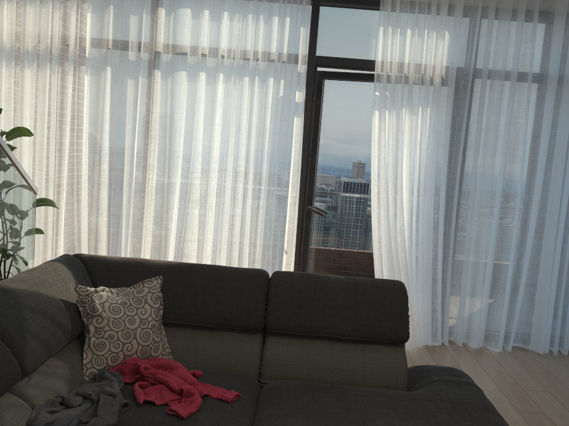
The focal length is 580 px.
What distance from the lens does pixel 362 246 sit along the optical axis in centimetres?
460

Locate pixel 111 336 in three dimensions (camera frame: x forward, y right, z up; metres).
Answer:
(2.31, -0.69, -0.49)

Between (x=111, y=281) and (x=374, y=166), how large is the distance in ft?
6.89

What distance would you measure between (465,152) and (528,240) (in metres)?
0.77

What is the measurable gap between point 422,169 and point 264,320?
77.3 inches

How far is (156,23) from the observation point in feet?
13.8

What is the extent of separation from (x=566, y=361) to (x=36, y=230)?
392 centimetres

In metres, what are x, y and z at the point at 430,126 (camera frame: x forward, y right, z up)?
(4.07, 1.03, 0.61)

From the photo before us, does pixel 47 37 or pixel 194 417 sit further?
pixel 47 37

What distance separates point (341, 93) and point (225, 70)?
967mm

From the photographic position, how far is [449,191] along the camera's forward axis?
163 inches

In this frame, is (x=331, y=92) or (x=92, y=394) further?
(x=331, y=92)

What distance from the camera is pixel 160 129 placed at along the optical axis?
414 centimetres

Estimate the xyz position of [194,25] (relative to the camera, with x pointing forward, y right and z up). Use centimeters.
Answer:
(407, -63, 132)

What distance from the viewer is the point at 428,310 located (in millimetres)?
4120

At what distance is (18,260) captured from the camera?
2651 mm

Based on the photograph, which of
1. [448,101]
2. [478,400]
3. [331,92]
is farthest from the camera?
[331,92]

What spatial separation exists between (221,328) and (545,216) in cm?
271

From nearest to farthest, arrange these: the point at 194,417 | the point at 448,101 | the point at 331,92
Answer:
the point at 194,417, the point at 448,101, the point at 331,92

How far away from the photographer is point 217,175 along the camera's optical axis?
4.19m

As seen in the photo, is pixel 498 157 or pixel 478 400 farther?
pixel 498 157

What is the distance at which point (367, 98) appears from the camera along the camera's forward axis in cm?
449

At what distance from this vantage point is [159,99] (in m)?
4.15
